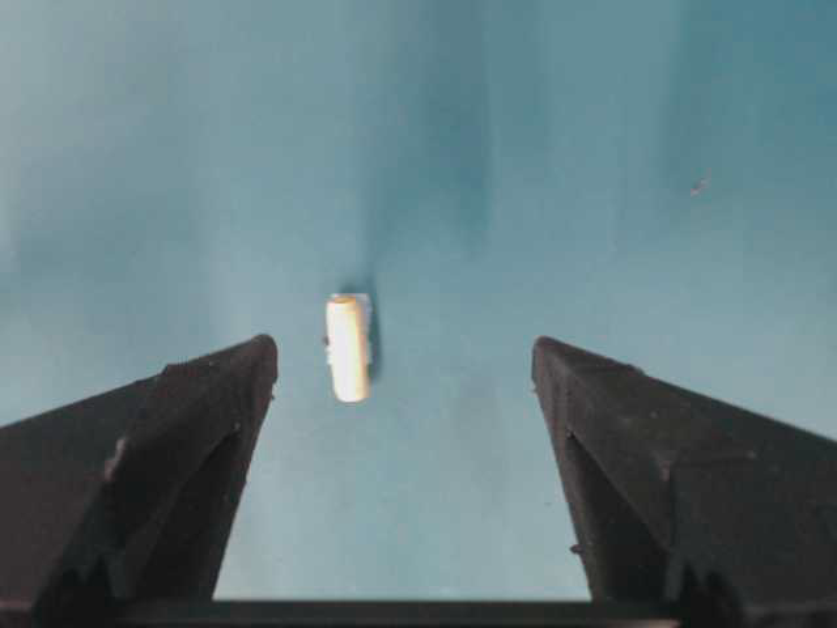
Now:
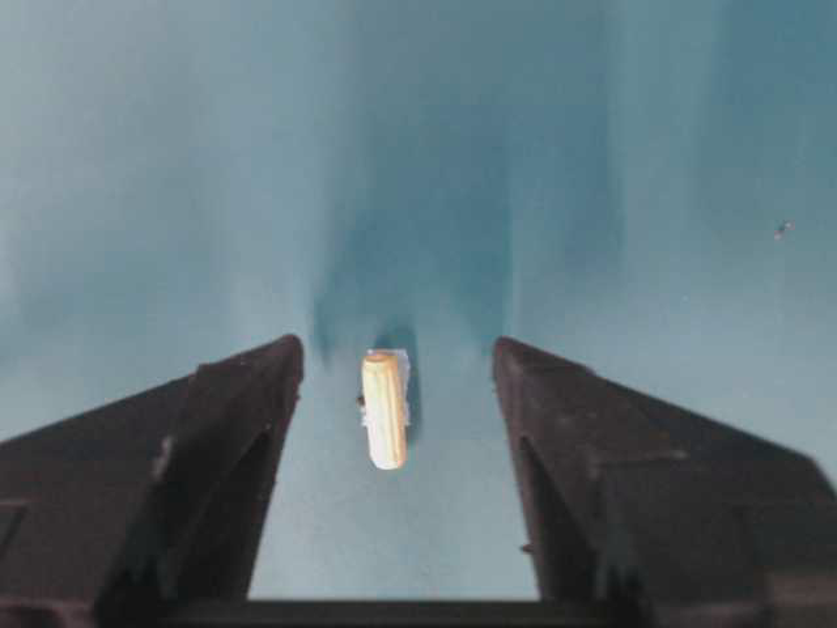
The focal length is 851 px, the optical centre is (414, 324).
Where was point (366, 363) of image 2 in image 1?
[331, 305]
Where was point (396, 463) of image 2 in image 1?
[359, 397]
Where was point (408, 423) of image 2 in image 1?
[371, 360]
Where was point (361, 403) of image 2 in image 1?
[326, 343]
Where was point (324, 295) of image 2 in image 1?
[294, 242]
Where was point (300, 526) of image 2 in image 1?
[269, 457]
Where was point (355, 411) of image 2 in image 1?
[319, 350]
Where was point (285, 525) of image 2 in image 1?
[255, 456]
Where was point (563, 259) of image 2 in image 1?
[509, 214]
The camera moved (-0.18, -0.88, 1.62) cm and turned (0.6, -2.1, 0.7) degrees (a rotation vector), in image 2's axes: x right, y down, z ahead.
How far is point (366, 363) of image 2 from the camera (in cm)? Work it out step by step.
Match in image 1: (331, 305)
Lens distortion: small
With the camera's turn undone = (331, 305) rotated by (-0.6, 2.1, -0.7) degrees = (362, 315)
Shift in y = 315 - 363 = -48 px
Pixels from centre = 315 - 324 = -9 px
Depth = (focal length × move down - pixels from centre × move ahead) / shift = (851 × (-0.88) - (-9) × 1.62) / (-48) = (-748.88 - (-14.58)) / (-48) = -734.3 / (-48) = 15.3 cm
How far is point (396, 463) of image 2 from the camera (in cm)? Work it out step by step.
Match in image 1: (359, 397)
Lens distortion: small
With the camera's turn undone = (359, 397) rotated by (-0.6, 2.1, -0.7) degrees = (391, 406)
Shift in y = 406 - 463 = -57 px
Pixels from centre = 406 - 324 = 82 px
Depth = (focal length × move down - pixels from centre × move ahead) / shift = (851 × (-0.88) - 82 × 1.62) / (-57) = (-748.88 - 132.84) / (-57) = -881.72 / (-57) = 15.5 cm
